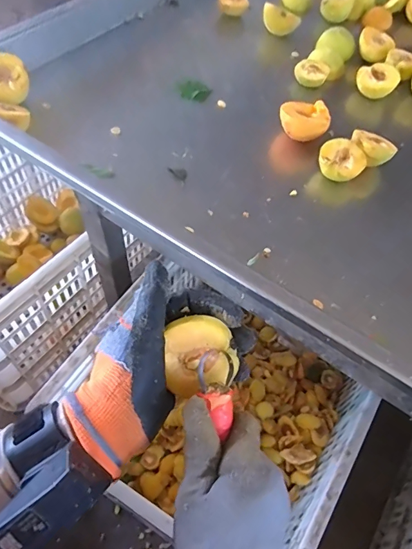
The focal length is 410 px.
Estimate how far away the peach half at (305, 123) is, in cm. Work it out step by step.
Edge pixels: (279, 120), (331, 120)
True size ≈ 7.3 cm
Apparent size = 331 − 279 = 52 px
Distance = focal length × true size / apparent size = 410 × 7.3 / 52 = 57.6 cm
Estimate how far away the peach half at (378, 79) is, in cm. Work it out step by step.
Edge pixels: (355, 81), (400, 81)
True size ≈ 7.1 cm
Apparent size = 400 − 355 = 45 px
Distance = focal length × true size / apparent size = 410 × 7.1 / 45 = 64.7 cm
